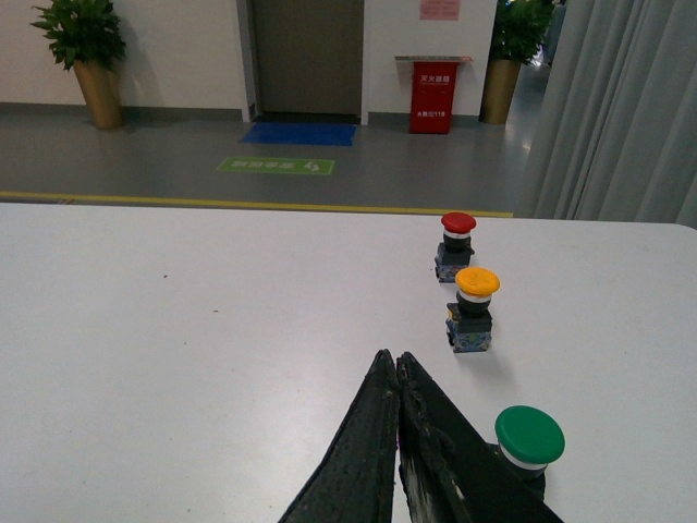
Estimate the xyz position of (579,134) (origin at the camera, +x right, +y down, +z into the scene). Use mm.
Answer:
(721, -414, 1346)

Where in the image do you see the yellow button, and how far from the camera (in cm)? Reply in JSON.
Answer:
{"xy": [476, 311], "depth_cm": 37.5}

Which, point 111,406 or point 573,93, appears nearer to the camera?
point 111,406

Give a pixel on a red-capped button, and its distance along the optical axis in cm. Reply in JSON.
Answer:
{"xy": [456, 245], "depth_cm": 47.3}

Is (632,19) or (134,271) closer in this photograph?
(134,271)

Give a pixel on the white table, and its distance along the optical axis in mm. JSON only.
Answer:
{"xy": [197, 361], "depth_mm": 391}

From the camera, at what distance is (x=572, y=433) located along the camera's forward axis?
1.091 ft

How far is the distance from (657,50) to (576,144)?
37.2 centimetres

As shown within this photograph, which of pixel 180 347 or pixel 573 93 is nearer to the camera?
pixel 180 347

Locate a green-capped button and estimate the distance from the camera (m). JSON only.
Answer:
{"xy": [528, 441], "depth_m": 0.235}

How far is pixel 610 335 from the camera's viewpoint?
427mm

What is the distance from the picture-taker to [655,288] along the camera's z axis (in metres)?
0.494

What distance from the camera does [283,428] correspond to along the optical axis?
33.2cm

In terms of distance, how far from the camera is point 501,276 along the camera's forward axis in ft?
1.673

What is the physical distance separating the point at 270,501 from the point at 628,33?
1.295m

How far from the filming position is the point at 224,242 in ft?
1.878

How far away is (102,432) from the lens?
32.8cm

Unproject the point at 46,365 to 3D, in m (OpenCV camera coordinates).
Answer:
(-0.272, 0.089, 0.385)

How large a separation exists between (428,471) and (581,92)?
1484mm

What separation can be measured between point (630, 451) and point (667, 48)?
103.1 cm

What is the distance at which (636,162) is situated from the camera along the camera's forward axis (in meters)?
1.097
